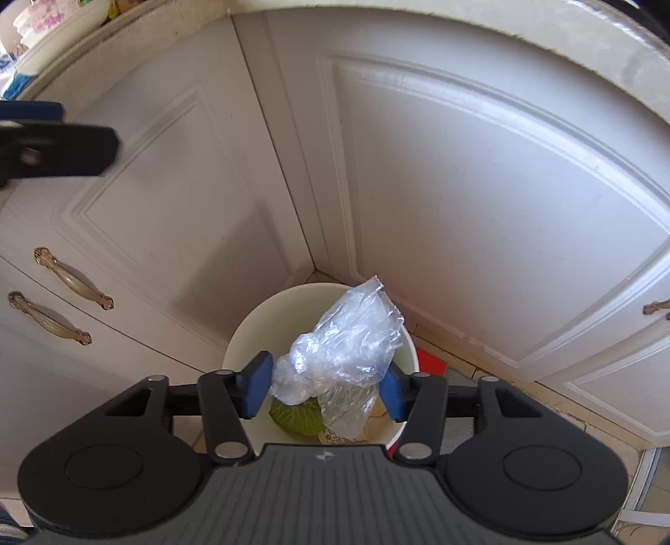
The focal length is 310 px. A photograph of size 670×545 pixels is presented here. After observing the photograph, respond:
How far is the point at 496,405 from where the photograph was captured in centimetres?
7.1

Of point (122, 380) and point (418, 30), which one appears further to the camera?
point (122, 380)

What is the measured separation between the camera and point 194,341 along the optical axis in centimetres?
54.5

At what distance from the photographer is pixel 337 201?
523 millimetres

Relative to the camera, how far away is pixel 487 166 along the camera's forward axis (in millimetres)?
279

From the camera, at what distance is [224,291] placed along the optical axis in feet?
1.84

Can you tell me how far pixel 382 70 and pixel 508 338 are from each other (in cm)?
52.8

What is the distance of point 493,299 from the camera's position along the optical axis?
1.542 feet

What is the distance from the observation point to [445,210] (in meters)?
0.38

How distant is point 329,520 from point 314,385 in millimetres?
88

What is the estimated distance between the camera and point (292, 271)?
0.75 m

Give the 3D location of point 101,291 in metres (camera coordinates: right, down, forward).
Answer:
(-0.283, 0.004, 0.324)

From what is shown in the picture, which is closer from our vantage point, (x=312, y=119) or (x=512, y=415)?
(x=512, y=415)

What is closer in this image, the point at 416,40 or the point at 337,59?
the point at 416,40

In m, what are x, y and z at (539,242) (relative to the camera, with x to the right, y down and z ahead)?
(0.260, -0.055, 0.309)

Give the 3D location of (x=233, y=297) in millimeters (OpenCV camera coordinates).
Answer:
(-180, 19, 597)

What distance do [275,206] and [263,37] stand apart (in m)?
0.33

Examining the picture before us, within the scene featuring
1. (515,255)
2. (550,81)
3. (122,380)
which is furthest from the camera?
(122,380)

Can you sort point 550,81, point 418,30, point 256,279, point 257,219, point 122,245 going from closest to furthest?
1. point 550,81
2. point 418,30
3. point 122,245
4. point 257,219
5. point 256,279

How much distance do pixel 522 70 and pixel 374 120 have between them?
0.613 feet

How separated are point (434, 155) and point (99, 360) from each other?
0.52m

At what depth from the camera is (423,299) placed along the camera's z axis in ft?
2.07

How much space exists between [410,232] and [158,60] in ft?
1.40
